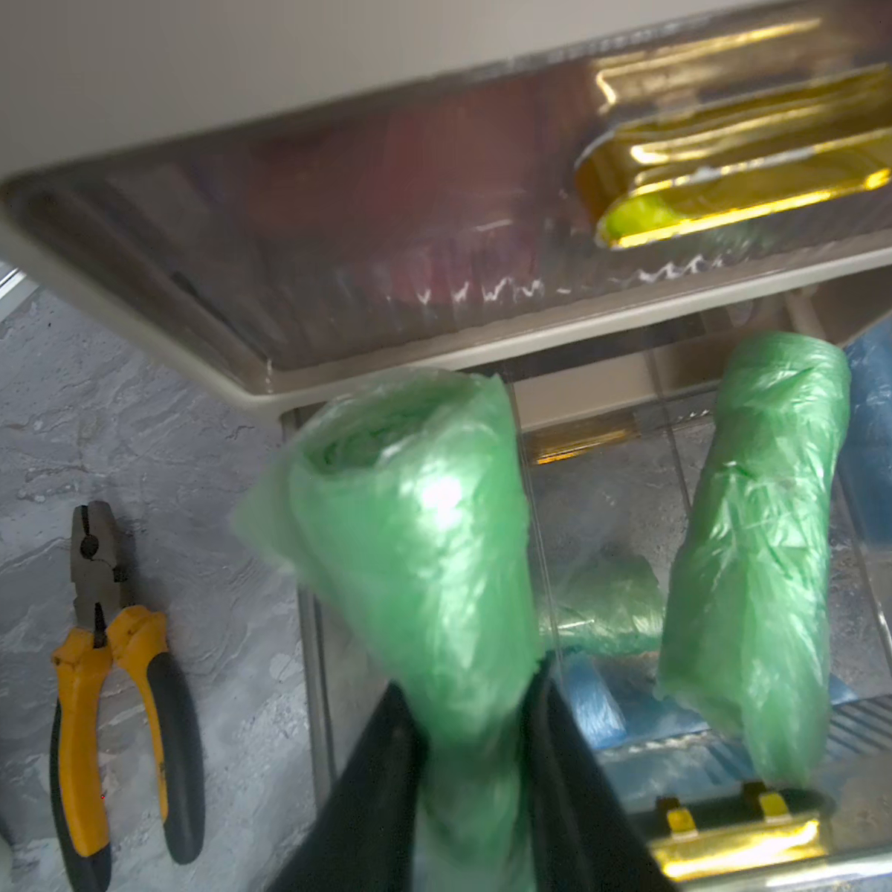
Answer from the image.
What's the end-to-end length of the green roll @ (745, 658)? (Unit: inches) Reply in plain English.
close to 4.2 inches
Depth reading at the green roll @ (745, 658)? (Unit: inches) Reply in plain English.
It's 5.1 inches away.
